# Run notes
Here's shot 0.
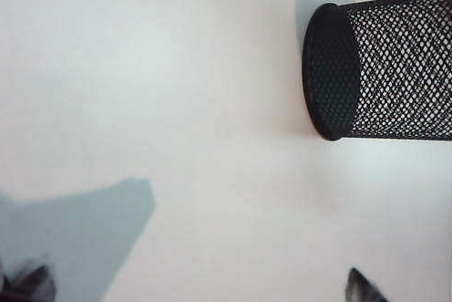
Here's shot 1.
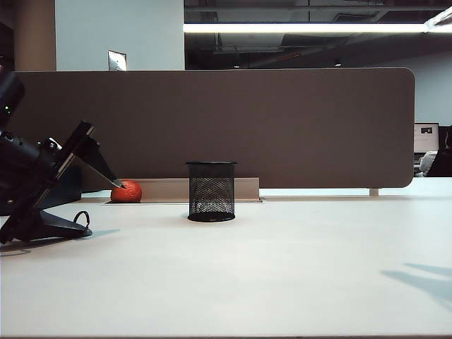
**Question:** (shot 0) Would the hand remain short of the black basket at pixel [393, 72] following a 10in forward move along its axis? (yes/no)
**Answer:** no

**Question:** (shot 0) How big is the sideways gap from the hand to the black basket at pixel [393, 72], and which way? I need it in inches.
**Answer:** 3.7 right

